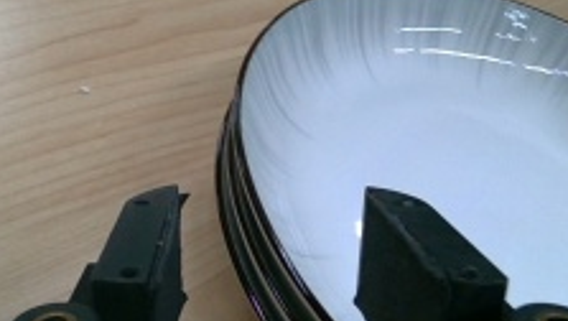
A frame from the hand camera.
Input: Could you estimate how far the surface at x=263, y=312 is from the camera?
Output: 13.1cm
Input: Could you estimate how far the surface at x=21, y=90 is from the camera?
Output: 19.0cm
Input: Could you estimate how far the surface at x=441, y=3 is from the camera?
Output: 22.1cm
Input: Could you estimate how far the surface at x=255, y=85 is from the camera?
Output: 16.7cm
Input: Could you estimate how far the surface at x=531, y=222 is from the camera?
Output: 20.3cm
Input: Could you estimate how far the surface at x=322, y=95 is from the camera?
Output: 19.5cm
